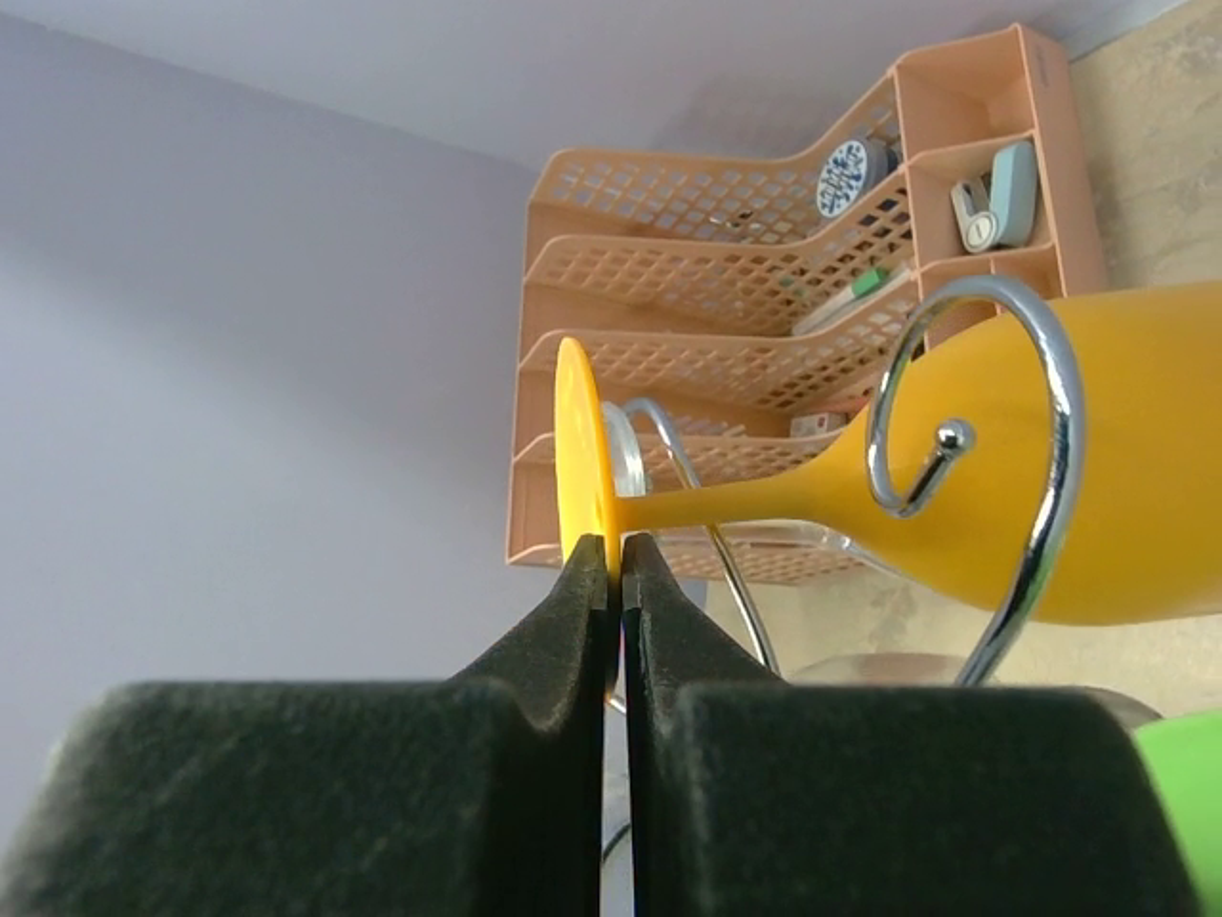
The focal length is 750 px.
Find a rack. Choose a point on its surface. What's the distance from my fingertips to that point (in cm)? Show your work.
Where the fingertips would meet: at (617, 548), depth ≈ 15.0 cm
Rack: at (676, 262), depth ≈ 61.4 cm
Forward = object depth - fingertip depth = 61.4 - 15.0 = 46.4 cm
Right of the fingertips ≈ 4.5 cm
Down from the fingertips ≈ -18.4 cm
Distance = √(forward² + right² + down²) = √(46.4² + 4.5² + (-18.4)²) = 50.1 cm
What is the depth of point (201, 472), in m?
0.690
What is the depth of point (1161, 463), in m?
0.140
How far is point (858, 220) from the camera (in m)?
0.556
